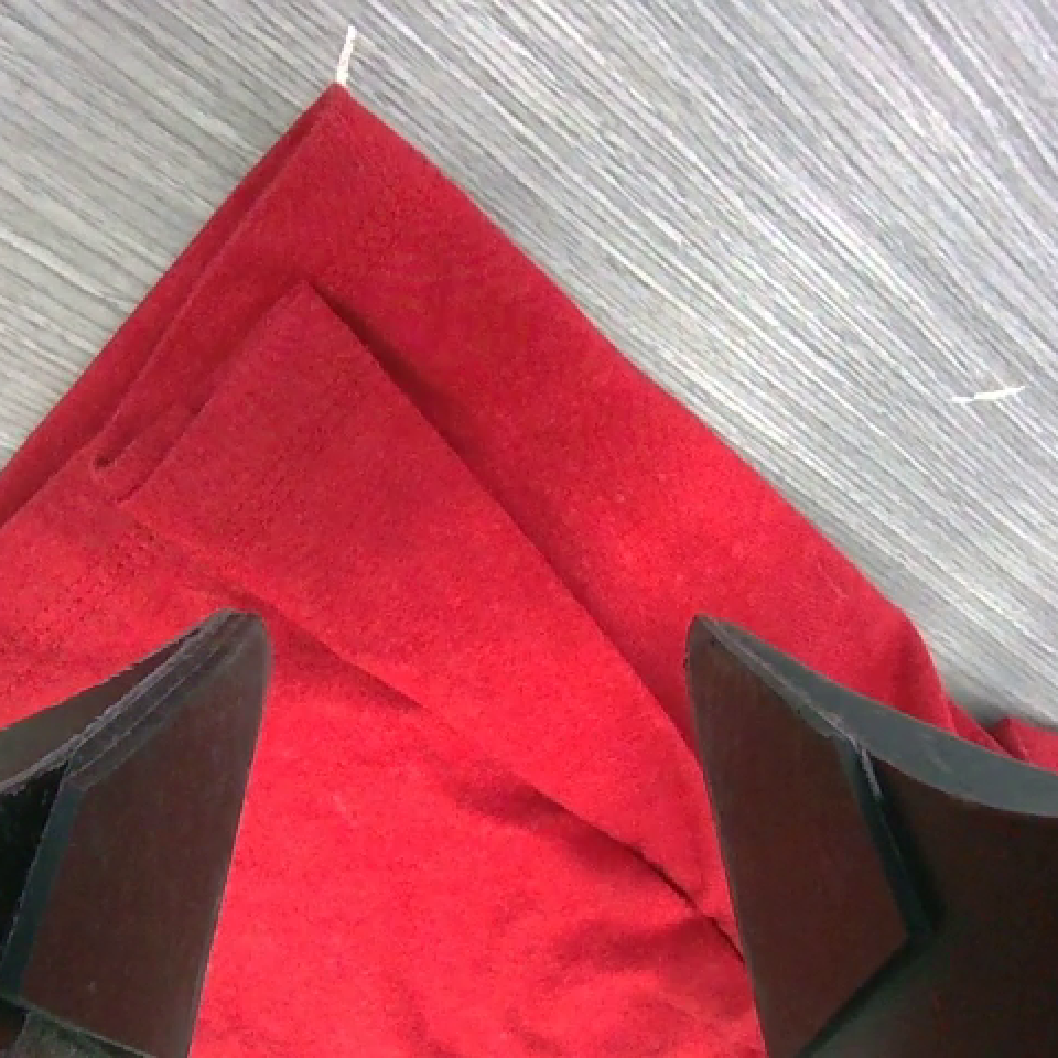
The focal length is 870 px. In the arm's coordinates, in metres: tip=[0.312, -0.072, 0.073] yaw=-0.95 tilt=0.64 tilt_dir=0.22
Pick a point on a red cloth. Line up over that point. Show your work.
Red cloth: at (355, 430)
Where the gripper would land: (406, 542)
Error right in the image: about -0.011 m
Error up in the image: about 0.028 m
Image right, in the arm's axes = (cos(yaw), sin(yaw)) = (cos(-0.95), sin(-0.95)) = (0.582, -0.813)
Image up, in the arm's axes = (-sin(yaw), cos(yaw)) = (0.813, 0.582)
Move = error right * image right + error up * image up = -0.011 * (0.582, -0.813) + 0.028 * (0.813, 0.582) = (0.016, 0.025) m
Goal = tip + move = (0.312, -0.072) + (0.016, 0.025) = (0.328, -0.047) m
Distance to move = sqrt(0.016^2 + 0.025^2) = 0.030 m
Already lined up (within 0.02 m)? 0.030 >= 0.02, so no
